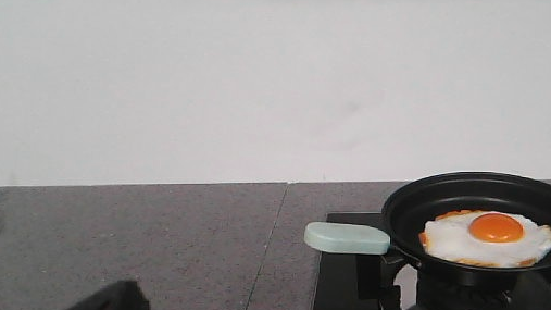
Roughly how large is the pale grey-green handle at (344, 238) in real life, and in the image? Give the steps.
Real size ≈ 6.3 cm
Edges: (304, 235), (390, 242)
Size in pixels = √((390 − 304)² + (242 − 235)²) = 86 px
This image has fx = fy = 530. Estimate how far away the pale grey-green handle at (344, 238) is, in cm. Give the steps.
Distance = focal length × real size ÷ size in pixels = 530 × 6.3 ÷ 86 = 38.8 cm
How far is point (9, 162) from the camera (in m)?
0.735
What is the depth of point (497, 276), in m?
0.364
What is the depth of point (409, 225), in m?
0.466
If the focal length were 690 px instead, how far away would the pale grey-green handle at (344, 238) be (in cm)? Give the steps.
Distance = focal length × real size ÷ size in pixels = 690 × 6.3 ÷ 86 = 50.5 cm
